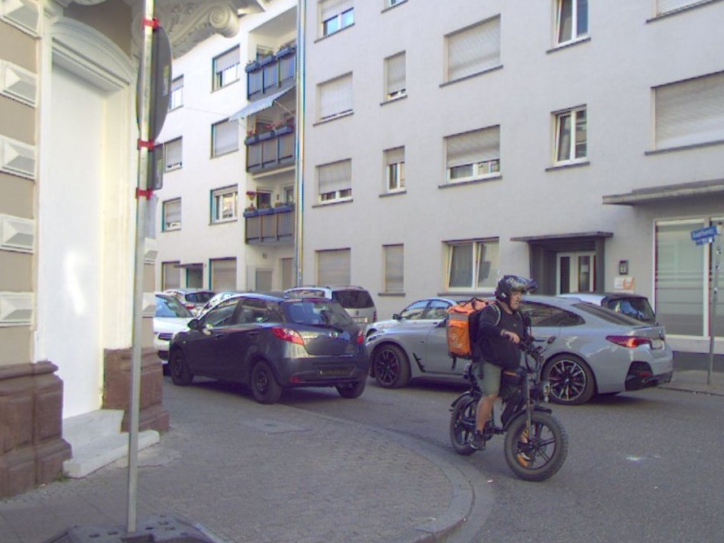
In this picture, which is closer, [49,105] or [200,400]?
[49,105]

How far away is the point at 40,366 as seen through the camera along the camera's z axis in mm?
6157

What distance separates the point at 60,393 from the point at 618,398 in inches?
286

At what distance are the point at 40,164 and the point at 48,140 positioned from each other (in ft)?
0.75

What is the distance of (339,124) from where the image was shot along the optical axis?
26.2m

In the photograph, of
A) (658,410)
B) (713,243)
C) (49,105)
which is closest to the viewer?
(49,105)

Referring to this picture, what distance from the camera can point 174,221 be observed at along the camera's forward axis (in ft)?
123

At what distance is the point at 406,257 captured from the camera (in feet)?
76.6

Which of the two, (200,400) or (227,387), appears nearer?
(200,400)

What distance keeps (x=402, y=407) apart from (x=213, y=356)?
3059mm

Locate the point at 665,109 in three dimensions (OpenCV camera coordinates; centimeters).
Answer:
(630, -323, 1700)

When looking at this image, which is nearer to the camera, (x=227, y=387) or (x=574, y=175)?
(x=227, y=387)

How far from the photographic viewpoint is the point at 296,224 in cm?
2812

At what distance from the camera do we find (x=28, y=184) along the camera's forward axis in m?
6.08

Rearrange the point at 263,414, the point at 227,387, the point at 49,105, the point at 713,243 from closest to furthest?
the point at 49,105 → the point at 263,414 → the point at 227,387 → the point at 713,243

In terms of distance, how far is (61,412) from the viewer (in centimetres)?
699

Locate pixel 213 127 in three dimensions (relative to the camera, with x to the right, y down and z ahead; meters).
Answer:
(-6.43, -5.91, 34.03)

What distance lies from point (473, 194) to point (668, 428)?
12.9m

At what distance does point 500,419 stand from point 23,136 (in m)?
4.61

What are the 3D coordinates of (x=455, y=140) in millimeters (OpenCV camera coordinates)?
(2533, -3424, 22069)

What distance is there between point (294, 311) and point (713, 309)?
29.0ft

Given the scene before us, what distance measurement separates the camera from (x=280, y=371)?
10.6m

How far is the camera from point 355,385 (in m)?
11.6
